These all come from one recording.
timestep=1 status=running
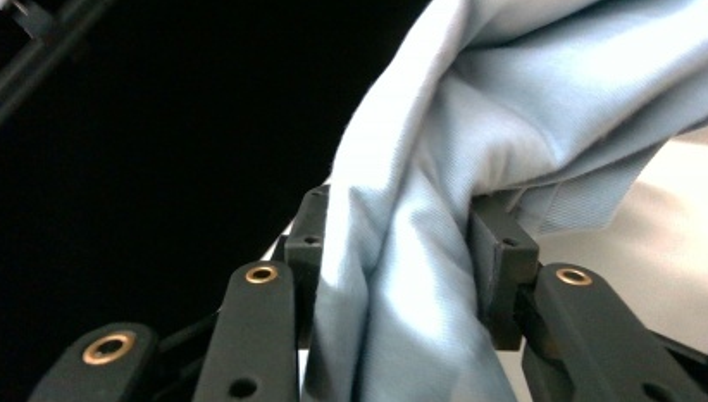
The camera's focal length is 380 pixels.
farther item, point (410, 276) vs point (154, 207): point (154, 207)
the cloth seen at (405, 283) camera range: 7.2cm
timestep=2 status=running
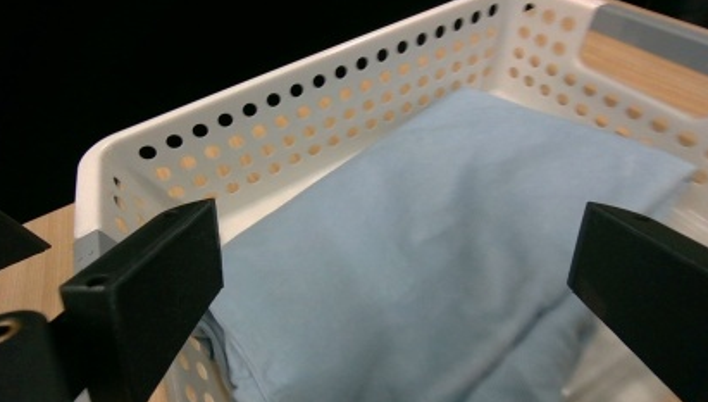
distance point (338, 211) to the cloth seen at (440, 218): 5.5cm
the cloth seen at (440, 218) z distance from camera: 18.7cm
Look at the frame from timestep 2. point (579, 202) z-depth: 17.3cm
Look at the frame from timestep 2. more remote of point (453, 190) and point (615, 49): point (615, 49)
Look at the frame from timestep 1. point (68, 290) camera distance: 81.8cm
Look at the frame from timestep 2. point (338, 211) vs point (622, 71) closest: point (338, 211)
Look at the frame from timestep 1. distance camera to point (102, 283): 84.2cm
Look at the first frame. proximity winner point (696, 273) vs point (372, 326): point (372, 326)
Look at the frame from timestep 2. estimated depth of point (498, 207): 17.9cm
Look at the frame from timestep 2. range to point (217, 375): 16.0cm
